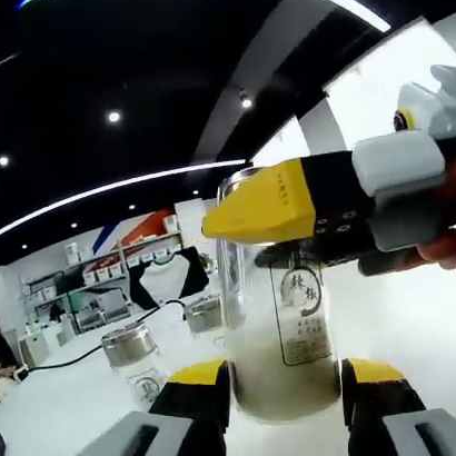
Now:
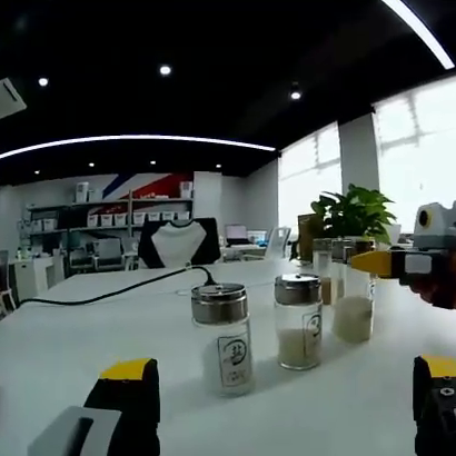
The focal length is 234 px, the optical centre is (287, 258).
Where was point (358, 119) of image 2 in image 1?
[315, 107]
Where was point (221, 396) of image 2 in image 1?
hidden
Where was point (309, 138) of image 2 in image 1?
[274, 140]
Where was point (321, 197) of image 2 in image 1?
hidden
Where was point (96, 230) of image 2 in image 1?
[95, 287]
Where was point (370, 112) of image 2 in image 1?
[325, 97]
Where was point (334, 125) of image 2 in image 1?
[293, 120]
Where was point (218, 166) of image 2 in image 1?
[195, 192]
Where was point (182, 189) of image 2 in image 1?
[168, 224]
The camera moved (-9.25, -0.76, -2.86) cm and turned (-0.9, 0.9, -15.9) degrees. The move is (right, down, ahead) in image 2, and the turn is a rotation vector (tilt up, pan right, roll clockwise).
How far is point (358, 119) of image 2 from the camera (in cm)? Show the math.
Same point in image 1: (315, 107)
Lens distortion: too large to triangulate
Estimated depth ~ 271.0 cm
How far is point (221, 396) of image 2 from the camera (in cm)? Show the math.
Same point in image 1: hidden, so can't triangulate
Estimated depth ~ 16.3 cm
